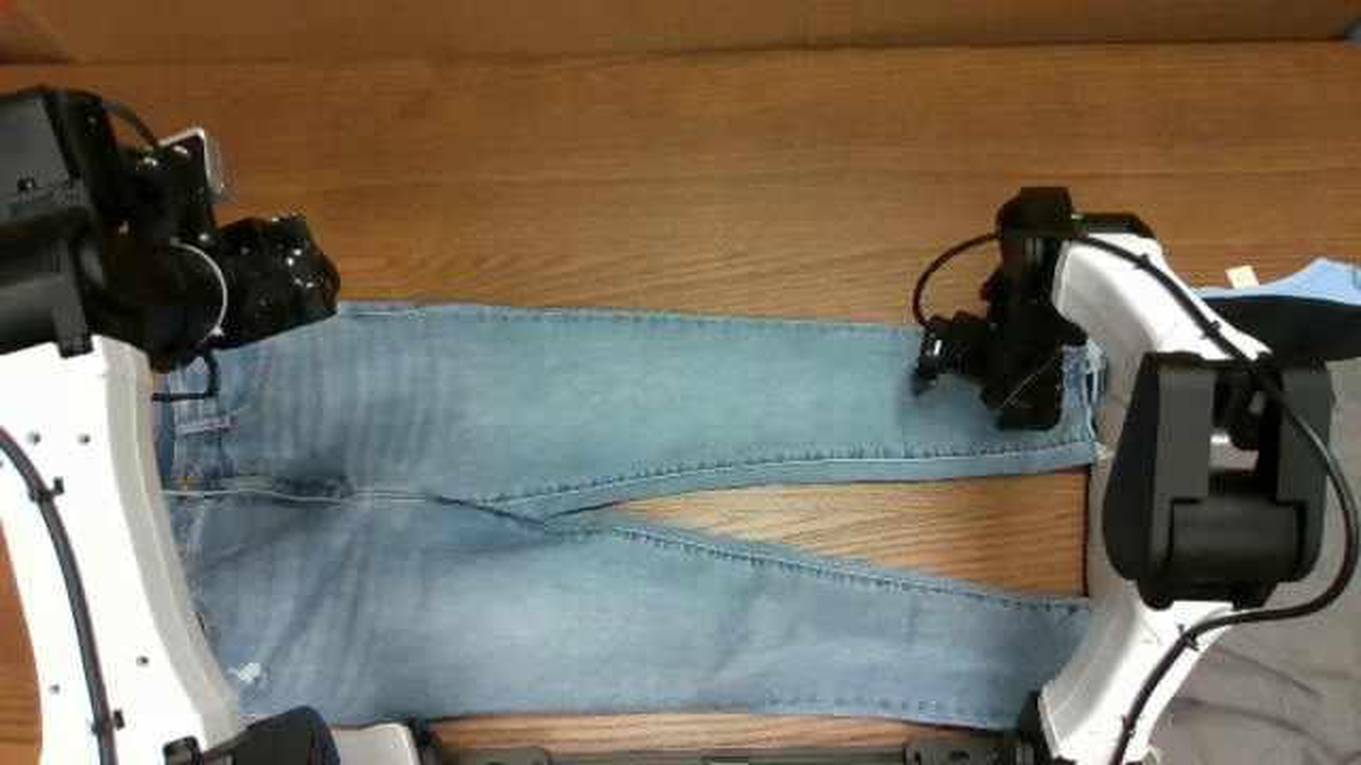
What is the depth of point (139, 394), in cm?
42.4
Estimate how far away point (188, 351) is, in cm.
57.8
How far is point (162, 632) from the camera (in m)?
0.392
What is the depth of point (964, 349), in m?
0.852
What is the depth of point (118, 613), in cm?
38.2
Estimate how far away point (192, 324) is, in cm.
52.6
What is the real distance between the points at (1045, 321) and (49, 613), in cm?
66.5
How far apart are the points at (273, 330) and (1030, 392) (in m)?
0.608
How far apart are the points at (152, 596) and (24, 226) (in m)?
0.164
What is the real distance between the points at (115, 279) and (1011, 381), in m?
0.671
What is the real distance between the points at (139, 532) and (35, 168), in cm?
18.3
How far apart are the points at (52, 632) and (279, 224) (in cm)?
28.8
